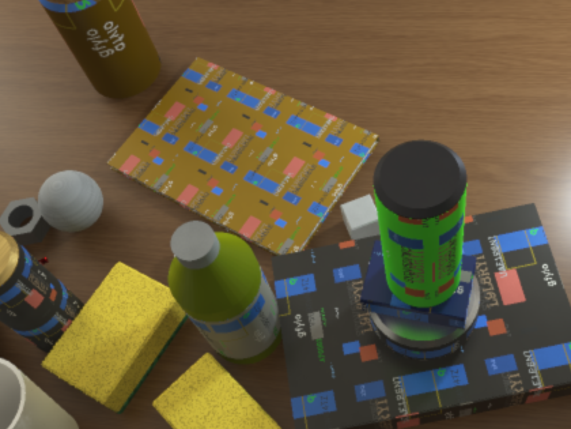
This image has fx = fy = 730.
more distant of the sponge near (219, 421) / the jar near (95, 17): The jar.
the block near (360, 218) z-depth: 626 mm.
measured depth of the point at (70, 357): 598 mm.
